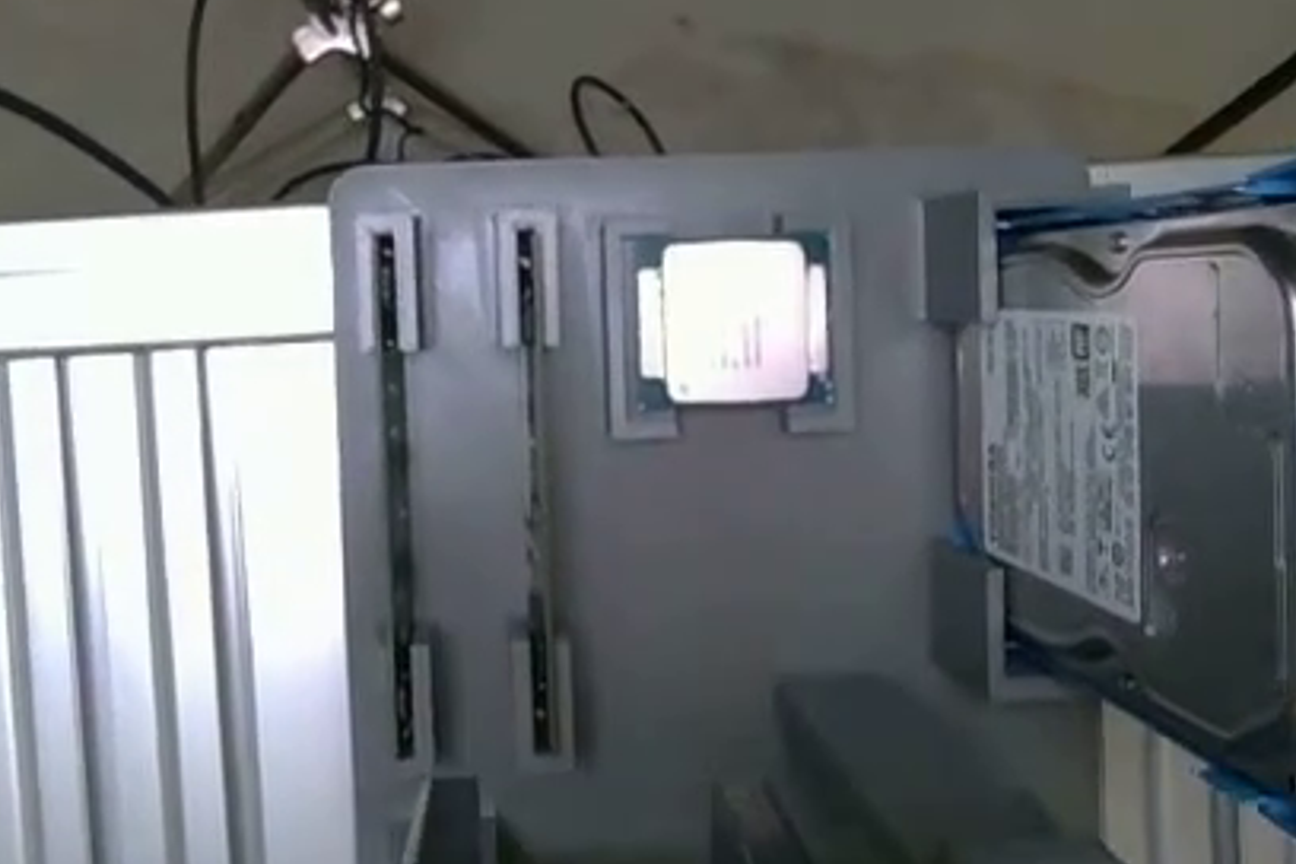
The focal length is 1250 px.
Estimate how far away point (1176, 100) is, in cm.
120.8
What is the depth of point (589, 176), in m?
0.337
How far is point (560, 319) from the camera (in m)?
0.336
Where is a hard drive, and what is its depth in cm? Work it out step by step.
Position in the image: (1211, 535)
Edges: (1207, 212), (1213, 764)
Size in the image = √((1213 − 1207)² + (764 − 212)²) = 552 px
Actual size ≈ 10.0 cm
Distance = focal length × actual size ÷ size in the image = 1250 × 10.0 ÷ 552 = 22.6 cm
